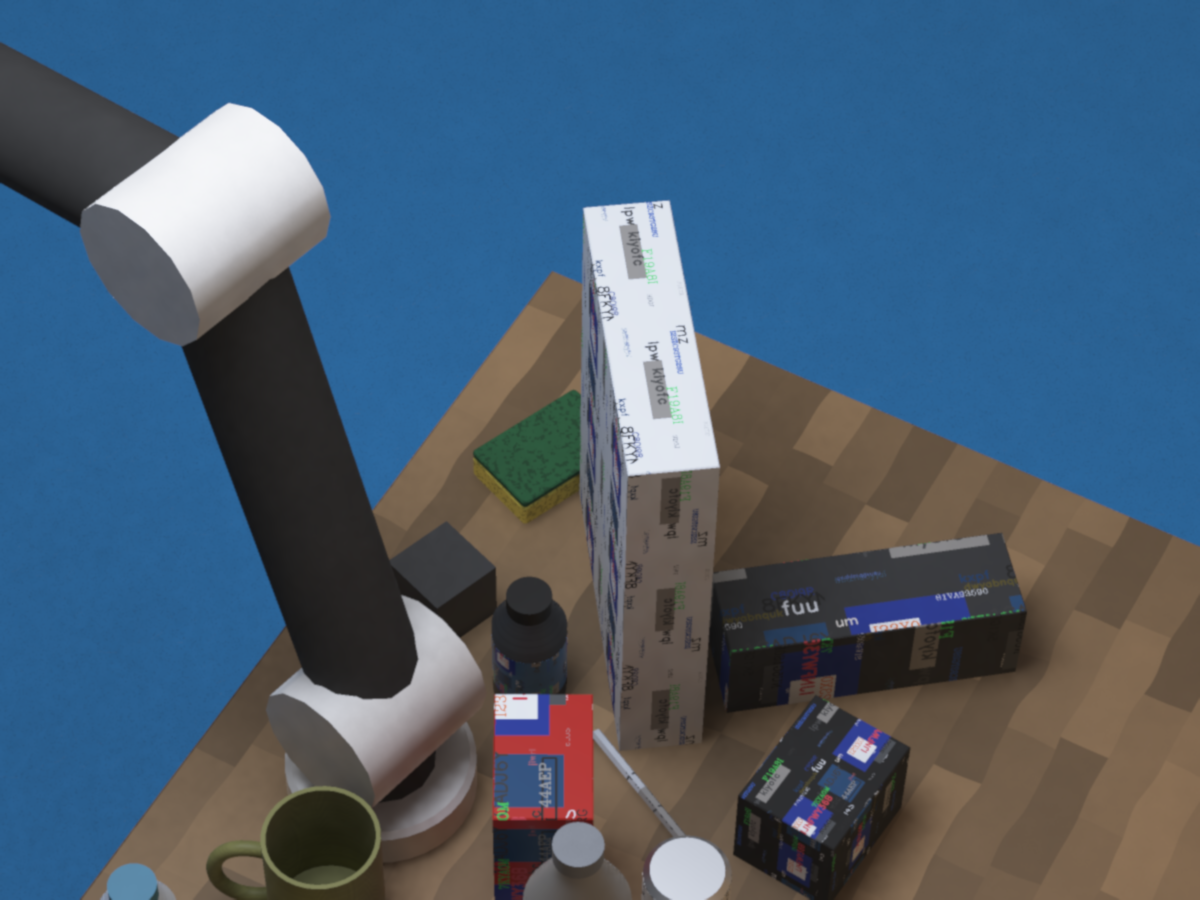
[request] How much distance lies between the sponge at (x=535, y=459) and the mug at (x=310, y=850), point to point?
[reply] 1.1 ft
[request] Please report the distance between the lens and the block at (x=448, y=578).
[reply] 7.3 ft
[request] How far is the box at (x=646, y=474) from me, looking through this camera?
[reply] 6.4 ft
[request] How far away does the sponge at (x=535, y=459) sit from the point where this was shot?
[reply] 7.6 ft
